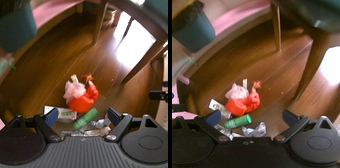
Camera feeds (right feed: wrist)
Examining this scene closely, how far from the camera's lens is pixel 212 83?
28.08 inches

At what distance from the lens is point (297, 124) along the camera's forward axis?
72 mm

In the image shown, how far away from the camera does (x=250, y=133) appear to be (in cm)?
46.8

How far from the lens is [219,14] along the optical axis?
0.59 m

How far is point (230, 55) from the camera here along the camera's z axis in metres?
0.79

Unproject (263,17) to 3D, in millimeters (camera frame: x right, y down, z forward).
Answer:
(93, -750, 883)

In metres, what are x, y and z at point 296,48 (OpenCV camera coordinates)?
(0.311, -0.272, 0.655)

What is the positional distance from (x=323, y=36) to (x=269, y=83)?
0.46m

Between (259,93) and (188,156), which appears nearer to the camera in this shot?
(188,156)

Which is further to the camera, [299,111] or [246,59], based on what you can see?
[246,59]

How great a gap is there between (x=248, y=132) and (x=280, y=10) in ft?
3.82

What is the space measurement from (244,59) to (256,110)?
1.314ft

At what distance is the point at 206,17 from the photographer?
379 mm

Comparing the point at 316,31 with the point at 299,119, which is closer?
the point at 299,119

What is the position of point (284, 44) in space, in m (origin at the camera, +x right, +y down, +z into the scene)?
(0.231, -0.312, 0.696)

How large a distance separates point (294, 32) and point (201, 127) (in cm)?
93.3

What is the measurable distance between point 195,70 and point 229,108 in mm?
649

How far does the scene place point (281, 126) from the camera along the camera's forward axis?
461mm

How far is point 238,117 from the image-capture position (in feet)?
1.60

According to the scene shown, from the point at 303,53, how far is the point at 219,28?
628mm

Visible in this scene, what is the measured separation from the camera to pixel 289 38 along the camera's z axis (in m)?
0.72

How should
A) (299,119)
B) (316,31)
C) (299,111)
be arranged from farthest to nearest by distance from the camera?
(299,111)
(316,31)
(299,119)

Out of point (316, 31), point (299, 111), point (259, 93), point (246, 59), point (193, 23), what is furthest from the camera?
point (246, 59)
